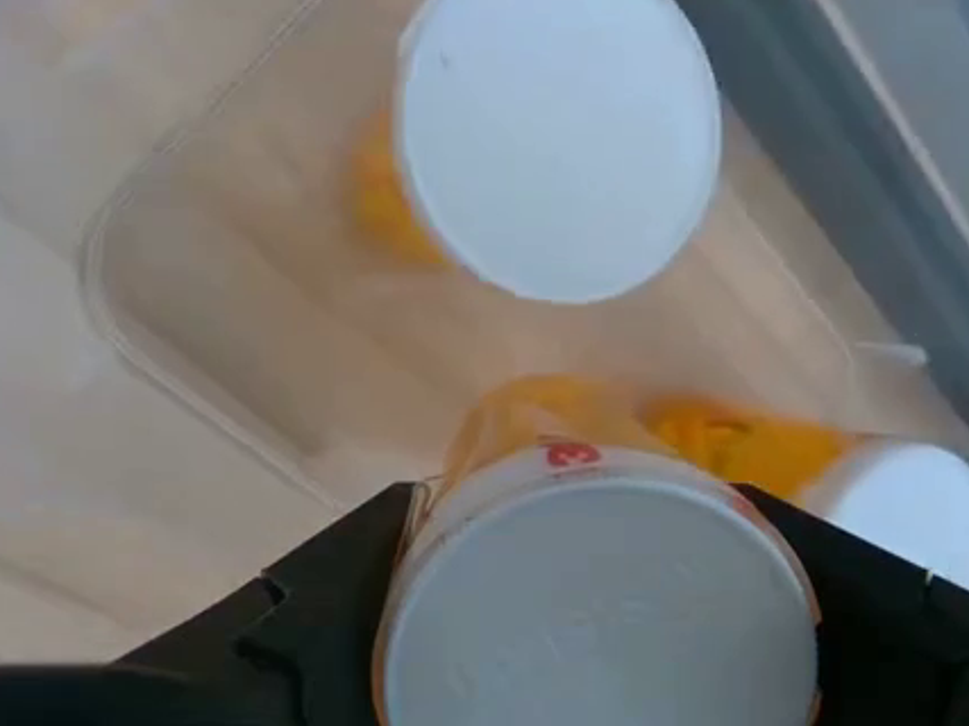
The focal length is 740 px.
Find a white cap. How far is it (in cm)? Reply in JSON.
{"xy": [595, 631], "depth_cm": 7.4}
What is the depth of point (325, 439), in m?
0.170
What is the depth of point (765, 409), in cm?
20.8
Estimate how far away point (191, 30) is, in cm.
15.1
